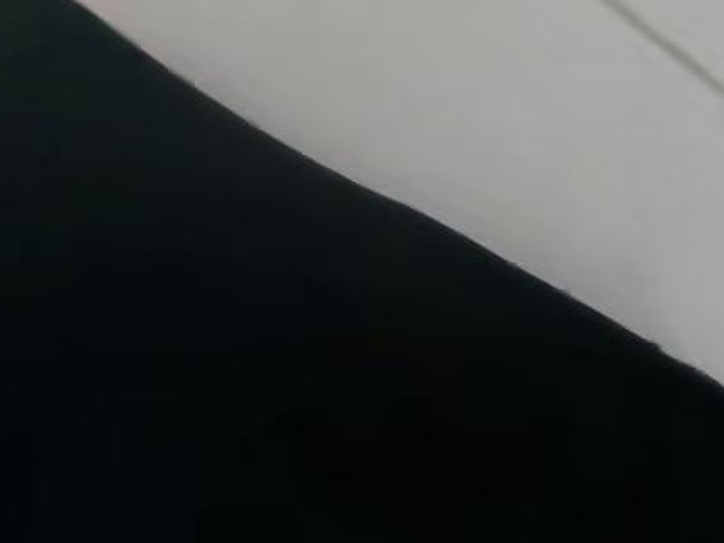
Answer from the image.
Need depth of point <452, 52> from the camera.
320mm

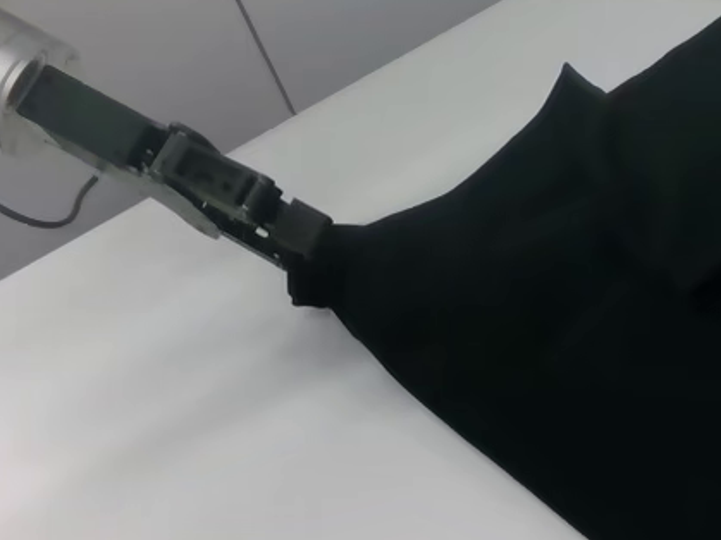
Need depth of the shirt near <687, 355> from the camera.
370mm

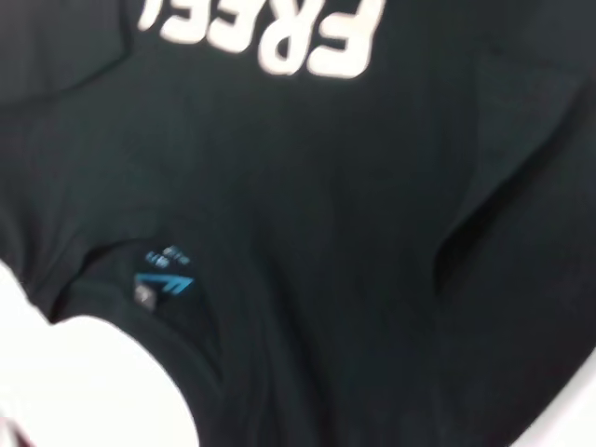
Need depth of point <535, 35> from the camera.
254mm

